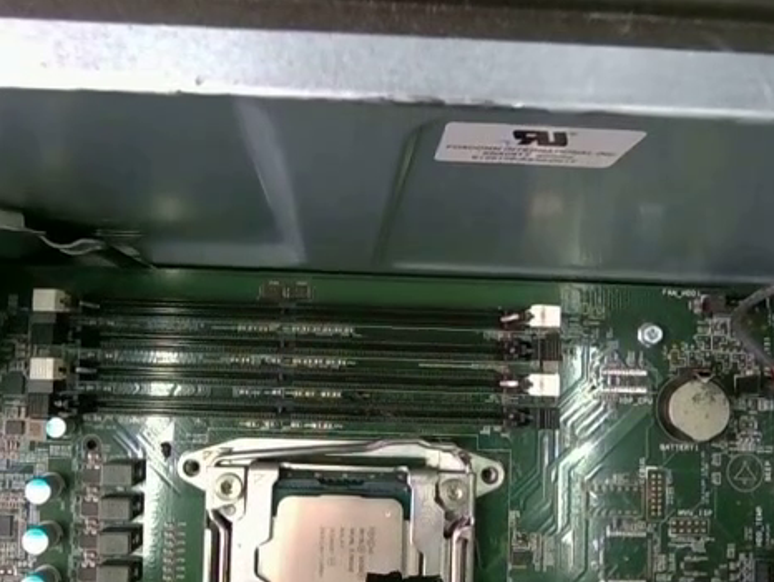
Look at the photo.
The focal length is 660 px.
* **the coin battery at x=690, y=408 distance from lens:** 21 cm
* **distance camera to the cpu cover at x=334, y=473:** 21 cm
